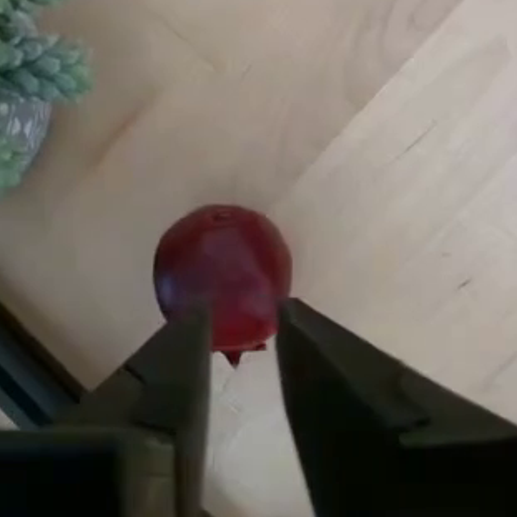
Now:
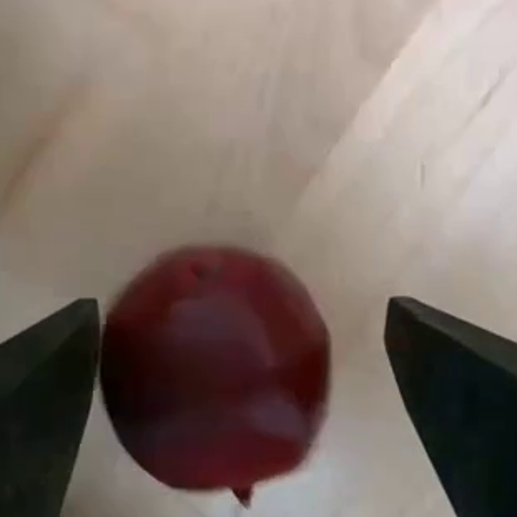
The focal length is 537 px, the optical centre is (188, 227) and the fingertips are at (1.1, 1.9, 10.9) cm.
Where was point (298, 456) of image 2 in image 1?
[265, 331]
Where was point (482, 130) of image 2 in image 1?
[414, 157]
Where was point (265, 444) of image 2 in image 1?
[247, 320]
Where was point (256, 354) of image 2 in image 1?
[247, 269]
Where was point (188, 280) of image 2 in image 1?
[214, 223]
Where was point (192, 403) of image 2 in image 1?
[207, 290]
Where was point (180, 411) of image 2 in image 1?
[200, 294]
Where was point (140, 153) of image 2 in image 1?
[190, 142]
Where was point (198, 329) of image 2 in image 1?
[215, 251]
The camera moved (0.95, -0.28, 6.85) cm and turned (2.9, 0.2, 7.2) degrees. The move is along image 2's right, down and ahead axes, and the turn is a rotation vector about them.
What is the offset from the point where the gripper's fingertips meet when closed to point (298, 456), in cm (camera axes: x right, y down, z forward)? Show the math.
Match in image 1: (265, 331)
Lens distortion: small
Without the rotation = (265, 331) rotated by (-2.9, -0.2, -7.2) degrees = (278, 349)
Parallax in y = 349 - 456 = -107 px
Pixels from centre = 349 - 227 = 122 px
Depth = (focal length * move down - pixels from centre * move ahead) / parallax = (537 * (-0.28) - 122 * 6.85) / (-107) = (-150.36 - 835.7) / (-107) = -986.06 / (-107) = 9.2 cm
Right of the camera = (x - centre x) * depth / focal length = (298 - 188) * 9.2 / 537 = 1.9 cm
Down from the camera = (y - centre y) * depth / focal length = (456 - 227) * 9.2 / 537 = 3.9 cm
From the fingertips = (right, down, depth) - fingertips = (1.9, 3.9, 9.2) - (1.1, 1.9, 10.9) = (0.8, 2.0, -1.7) cm
If I closed now, would that point be between the fingertips? maybe
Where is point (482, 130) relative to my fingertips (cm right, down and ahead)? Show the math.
Match in image 1: (414, 157)
Lens distortion: small
Without the rotation = (414, 157) rotated by (-2.9, -0.2, -7.2) degrees = (402, 157)
Parallax in x = 402 - 482 = -80 px
Pixels from centre = 402 - 188 = 214 px
Depth = (focal length * move right - pixels from centre * move ahead) / parallax = (537 * 0.95 - 214 * 6.85) / (-80) = (510.15 - 1465.9) / (-80) = -955.75 / (-80) = 11.9 cm
Right of the camera = (x - centre x) * depth / focal length = (482 - 188) * 11.9 / 537 = 6.5 cm
Down from the camera = (y - centre y) * depth / focal length = (130 - 227) * 11.9 / 537 = -2.1 cm
From the fingertips = (right, down, depth) - fingertips = (6.5, -2.1, 11.9) - (1.1, 1.9, 10.9) = (5.4, -4.0, 1.0) cm
If I closed now, would that point be between the fingertips? no
